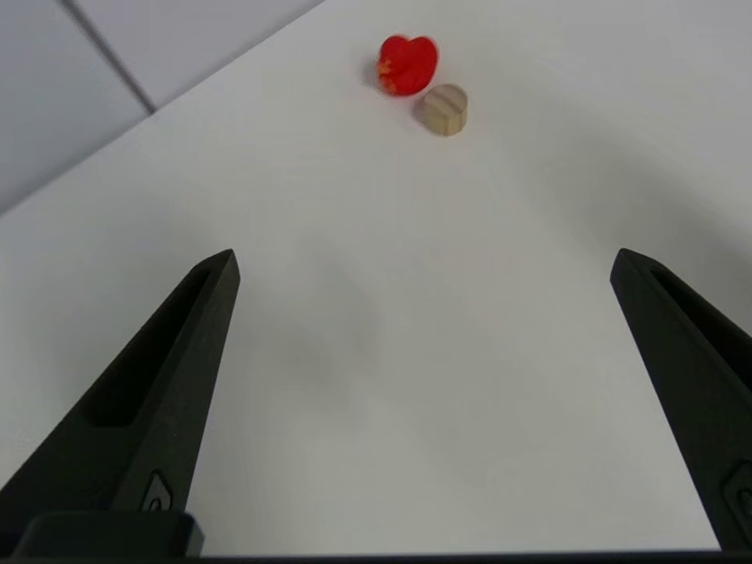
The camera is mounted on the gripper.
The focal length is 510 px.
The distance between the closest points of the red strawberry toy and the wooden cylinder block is 14 mm.
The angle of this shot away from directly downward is 24°.
